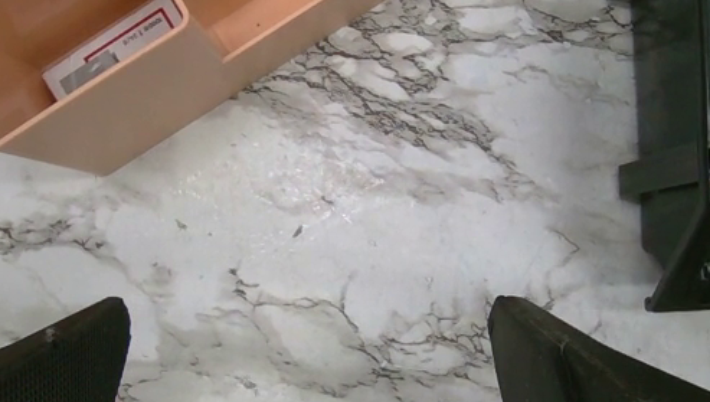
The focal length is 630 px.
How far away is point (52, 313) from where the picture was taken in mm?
291

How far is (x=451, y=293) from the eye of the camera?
0.285 meters

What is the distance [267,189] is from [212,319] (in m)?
0.066

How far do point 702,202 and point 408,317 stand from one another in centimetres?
13.0

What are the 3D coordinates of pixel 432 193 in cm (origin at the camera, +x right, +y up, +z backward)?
(3.6, 0.3, -28.9)

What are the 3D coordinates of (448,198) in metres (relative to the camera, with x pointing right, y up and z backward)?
(0.043, 0.001, -0.289)

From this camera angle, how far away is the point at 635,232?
0.285 m

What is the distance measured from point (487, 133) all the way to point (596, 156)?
0.166 feet

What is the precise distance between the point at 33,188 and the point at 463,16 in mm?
219

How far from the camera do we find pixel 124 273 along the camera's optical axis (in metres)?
0.292

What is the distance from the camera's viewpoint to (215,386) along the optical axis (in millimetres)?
286

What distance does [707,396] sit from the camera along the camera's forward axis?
0.086 m

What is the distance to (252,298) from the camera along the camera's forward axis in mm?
289

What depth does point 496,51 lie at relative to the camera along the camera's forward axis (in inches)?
11.52

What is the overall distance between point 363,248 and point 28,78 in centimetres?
16.7

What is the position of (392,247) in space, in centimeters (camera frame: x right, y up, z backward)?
(1.7, -2.2, -28.8)

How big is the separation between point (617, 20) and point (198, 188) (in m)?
0.208

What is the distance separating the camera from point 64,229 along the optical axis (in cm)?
29.4
